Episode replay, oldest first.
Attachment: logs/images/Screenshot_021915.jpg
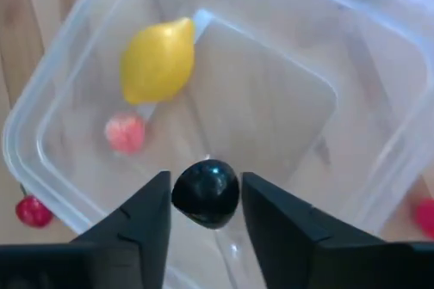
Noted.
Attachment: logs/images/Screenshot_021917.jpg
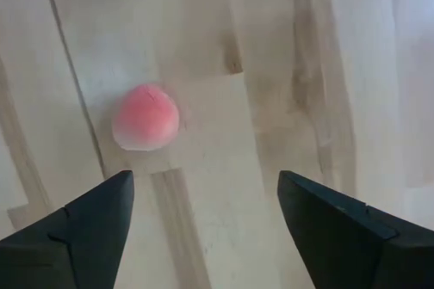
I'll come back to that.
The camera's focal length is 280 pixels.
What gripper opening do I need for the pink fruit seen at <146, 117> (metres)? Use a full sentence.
From the image, the width of the pink fruit seen at <146, 117> is estimated at 0.035 meters.
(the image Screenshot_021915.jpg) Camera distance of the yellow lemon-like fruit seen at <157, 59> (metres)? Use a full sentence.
The yellow lemon-like fruit seen at <157, 59> appears at a camera distance of 0.177 meters.
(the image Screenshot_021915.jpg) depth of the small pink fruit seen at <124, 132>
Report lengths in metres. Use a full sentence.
From where the picture was taken, the small pink fruit seen at <124, 132> is about 0.205 meters away.
